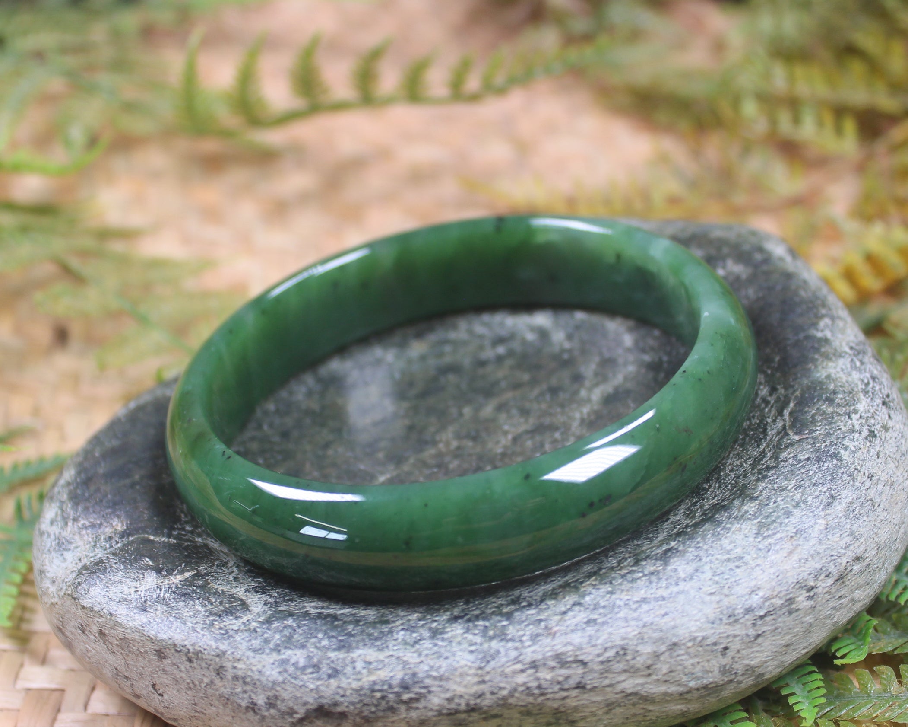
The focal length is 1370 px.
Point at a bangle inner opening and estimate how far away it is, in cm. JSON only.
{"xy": [457, 395], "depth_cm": 19.0}
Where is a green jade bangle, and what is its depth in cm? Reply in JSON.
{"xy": [471, 502], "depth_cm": 15.1}
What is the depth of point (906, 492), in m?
0.161
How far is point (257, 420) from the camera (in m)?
0.187
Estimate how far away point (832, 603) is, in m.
0.154
